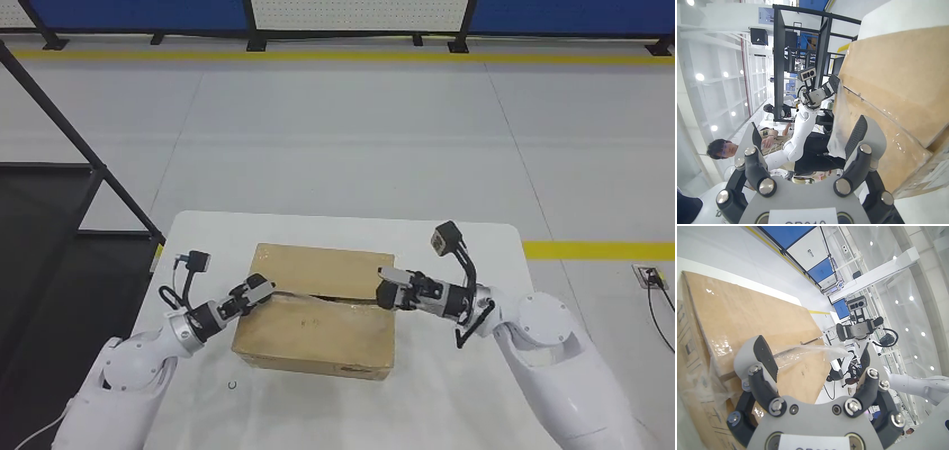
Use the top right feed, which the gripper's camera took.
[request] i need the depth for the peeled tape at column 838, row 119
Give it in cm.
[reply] 33.9 cm
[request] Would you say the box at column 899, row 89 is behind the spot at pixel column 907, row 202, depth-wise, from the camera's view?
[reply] no
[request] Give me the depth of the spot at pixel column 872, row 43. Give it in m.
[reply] 0.200 m
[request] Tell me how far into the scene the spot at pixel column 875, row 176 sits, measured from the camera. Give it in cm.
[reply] 7.1 cm
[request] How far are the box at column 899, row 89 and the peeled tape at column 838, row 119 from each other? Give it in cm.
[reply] 21.3 cm
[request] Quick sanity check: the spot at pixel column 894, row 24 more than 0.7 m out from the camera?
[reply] no
